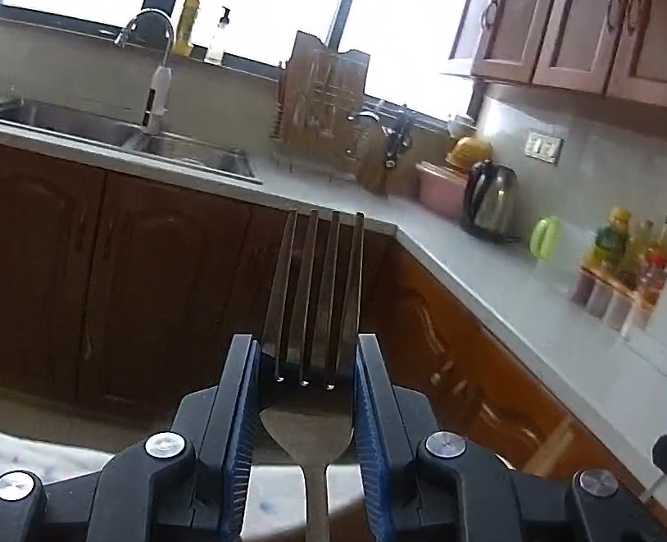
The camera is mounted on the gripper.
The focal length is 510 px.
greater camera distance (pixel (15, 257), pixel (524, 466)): pixel (15, 257)
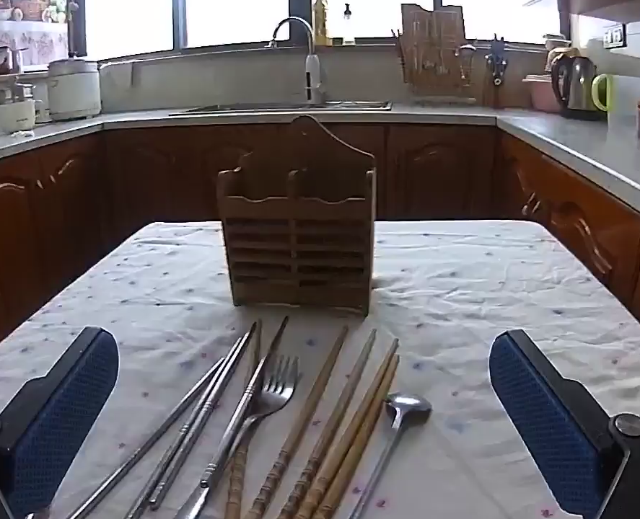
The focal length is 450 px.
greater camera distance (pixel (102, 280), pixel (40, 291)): pixel (40, 291)
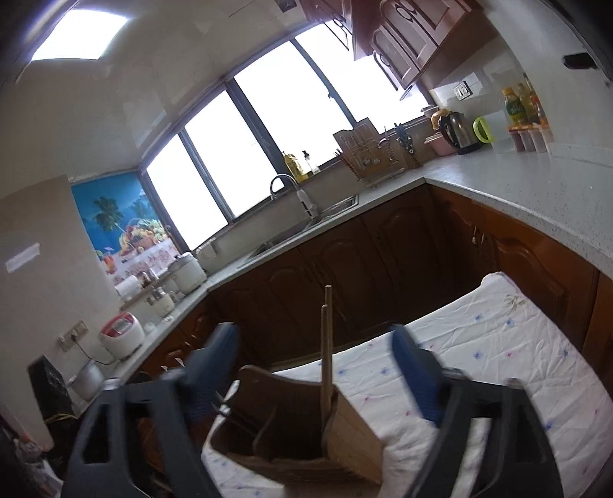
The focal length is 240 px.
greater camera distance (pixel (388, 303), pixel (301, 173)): pixel (301, 173)
